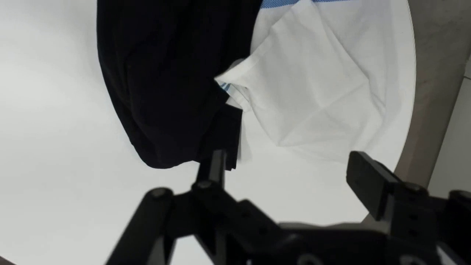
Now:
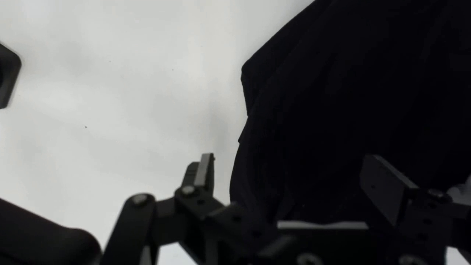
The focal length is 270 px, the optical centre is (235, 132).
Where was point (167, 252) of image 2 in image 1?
[65, 129]
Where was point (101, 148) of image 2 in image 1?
out of view
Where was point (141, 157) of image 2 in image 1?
[25, 49]
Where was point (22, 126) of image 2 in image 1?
out of view
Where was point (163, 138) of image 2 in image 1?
[40, 32]
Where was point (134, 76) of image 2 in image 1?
out of view
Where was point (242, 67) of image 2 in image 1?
out of view
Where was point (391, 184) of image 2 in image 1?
on the gripper
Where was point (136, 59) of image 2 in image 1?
out of view
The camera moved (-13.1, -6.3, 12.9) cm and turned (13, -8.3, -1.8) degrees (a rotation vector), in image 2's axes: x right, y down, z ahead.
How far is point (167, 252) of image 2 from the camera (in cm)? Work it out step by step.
Match in image 1: (65, 129)
Lens distortion: small
With the camera's turn undone = (65, 129) rotated by (-13, 8.3, 1.8) degrees = (112, 185)
Disparity in y = 185 − 252 = -67 px
Pixels from centre = 185 − 132 = 53 px
Depth = (focal length × move down − pixels from centre × move ahead) ÷ disparity = (270 × (-6.3) − 53 × 12.9) ÷ (-67) = (-1701 − 683.7) ÷ (-67) = -2384.7 ÷ (-67) = 35.6 cm
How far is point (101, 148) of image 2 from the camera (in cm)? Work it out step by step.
Match in image 1: out of view, so can't triangulate
Depth ≈ 33.4 cm
